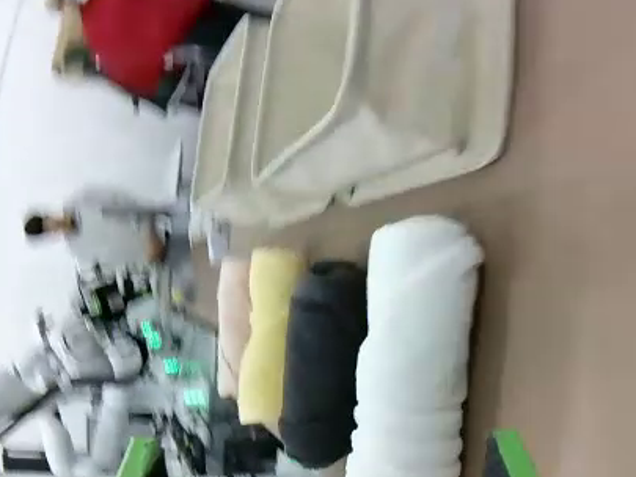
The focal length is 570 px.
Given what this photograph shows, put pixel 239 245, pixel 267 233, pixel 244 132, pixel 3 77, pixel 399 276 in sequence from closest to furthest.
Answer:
pixel 399 276 < pixel 244 132 < pixel 267 233 < pixel 239 245 < pixel 3 77

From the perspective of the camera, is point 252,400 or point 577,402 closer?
point 577,402

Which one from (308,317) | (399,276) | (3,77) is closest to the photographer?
(399,276)

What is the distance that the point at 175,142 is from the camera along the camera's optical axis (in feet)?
15.554

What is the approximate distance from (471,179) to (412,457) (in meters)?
0.216

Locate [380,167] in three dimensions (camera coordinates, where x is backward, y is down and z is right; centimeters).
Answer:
(-45.4, -5.7, 5.0)

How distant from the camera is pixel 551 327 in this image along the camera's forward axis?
13.11 inches

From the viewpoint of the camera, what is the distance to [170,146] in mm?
4724

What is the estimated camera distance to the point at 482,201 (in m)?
0.420

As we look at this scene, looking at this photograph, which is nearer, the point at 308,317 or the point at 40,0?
the point at 308,317

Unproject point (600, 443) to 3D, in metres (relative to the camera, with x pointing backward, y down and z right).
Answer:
(-0.278, 0.112, 0.158)

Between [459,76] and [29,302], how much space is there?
4377mm

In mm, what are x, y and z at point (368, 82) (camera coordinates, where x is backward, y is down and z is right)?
(-358, -101, 32)

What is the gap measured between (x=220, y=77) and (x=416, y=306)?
0.659m

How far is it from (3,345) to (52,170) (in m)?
1.428

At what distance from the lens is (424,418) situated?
0.363 m

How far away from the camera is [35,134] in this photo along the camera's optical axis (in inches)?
163.79

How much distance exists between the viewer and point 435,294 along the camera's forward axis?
14.49 inches

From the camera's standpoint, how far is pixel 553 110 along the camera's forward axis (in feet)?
1.168

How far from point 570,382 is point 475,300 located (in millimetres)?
113

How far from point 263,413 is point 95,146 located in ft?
13.877

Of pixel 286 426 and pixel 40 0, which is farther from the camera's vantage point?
pixel 40 0

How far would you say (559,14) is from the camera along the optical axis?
1.168 feet
